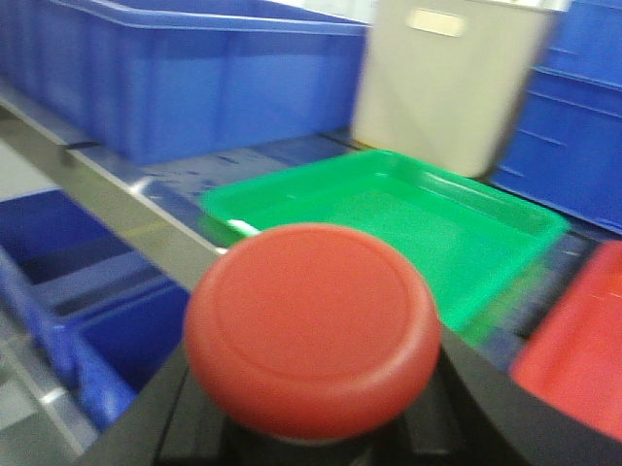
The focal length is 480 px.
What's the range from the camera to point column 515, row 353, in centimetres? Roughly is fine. 34
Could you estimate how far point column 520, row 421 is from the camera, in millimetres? 71
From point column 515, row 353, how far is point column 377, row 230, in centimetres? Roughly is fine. 19
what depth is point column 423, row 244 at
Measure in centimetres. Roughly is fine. 47
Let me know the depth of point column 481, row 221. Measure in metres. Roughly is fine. 0.54
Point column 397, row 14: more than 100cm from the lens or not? no
